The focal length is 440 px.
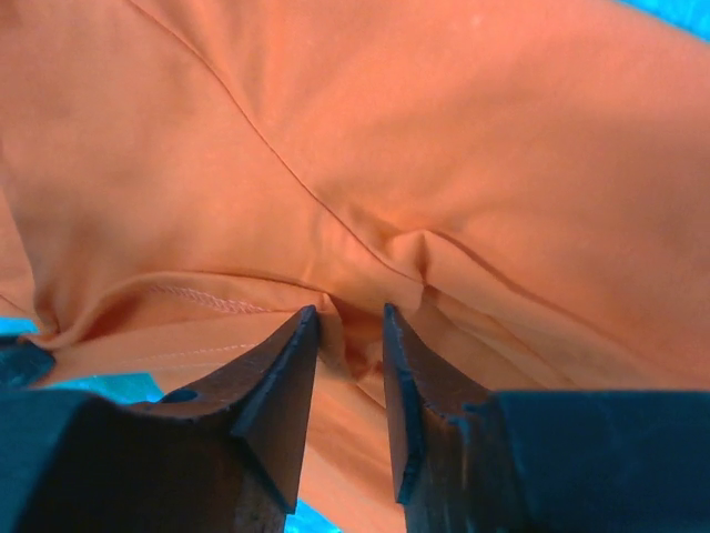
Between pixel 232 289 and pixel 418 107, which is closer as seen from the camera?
pixel 418 107

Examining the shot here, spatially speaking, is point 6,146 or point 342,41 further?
point 6,146

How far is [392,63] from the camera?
5.11 inches

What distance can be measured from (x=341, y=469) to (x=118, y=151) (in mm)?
157

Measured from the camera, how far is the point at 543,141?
0.127 meters

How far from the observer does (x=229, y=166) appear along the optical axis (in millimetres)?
159

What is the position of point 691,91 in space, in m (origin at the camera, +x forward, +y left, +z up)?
(0.116, -0.088, 0.047)

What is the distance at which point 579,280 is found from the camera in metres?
0.138

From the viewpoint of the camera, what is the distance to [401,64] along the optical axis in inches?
5.08

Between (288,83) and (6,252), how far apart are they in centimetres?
18.2

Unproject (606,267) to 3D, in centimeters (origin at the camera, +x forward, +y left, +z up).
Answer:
(13.6, -7.6, -0.1)

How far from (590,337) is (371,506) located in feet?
0.386

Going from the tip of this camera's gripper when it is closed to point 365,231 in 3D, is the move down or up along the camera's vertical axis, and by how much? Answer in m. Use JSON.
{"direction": "up", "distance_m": 0.029}

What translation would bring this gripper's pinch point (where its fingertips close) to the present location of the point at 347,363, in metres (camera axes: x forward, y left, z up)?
(0.014, 0.001, -0.019)

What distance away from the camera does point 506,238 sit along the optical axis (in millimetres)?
140

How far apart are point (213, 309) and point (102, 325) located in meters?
0.055

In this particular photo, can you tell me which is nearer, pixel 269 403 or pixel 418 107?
pixel 269 403

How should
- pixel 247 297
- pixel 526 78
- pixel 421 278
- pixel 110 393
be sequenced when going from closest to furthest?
pixel 526 78, pixel 421 278, pixel 247 297, pixel 110 393

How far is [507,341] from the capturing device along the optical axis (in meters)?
0.145

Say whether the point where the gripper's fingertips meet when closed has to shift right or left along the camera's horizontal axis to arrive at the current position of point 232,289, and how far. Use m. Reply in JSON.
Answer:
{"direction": "left", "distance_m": 0.046}

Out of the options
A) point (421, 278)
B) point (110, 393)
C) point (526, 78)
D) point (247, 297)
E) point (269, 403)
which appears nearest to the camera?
point (269, 403)

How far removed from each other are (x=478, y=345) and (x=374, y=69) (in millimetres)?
97

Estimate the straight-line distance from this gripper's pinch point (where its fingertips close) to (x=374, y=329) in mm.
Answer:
14

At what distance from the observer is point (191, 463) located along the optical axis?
0.169 ft

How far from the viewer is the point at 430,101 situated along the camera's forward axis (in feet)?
0.424

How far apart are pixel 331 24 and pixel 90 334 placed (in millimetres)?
160

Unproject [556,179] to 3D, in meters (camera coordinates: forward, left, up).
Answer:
(0.130, -0.058, 0.025)
